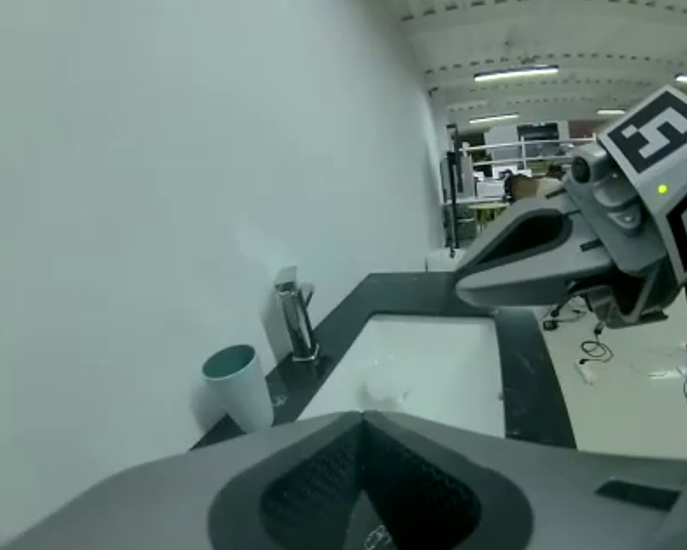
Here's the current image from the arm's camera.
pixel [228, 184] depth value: 477 mm.
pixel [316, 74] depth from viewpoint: 772 mm.
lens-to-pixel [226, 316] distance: 474 mm.
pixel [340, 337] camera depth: 644 mm.
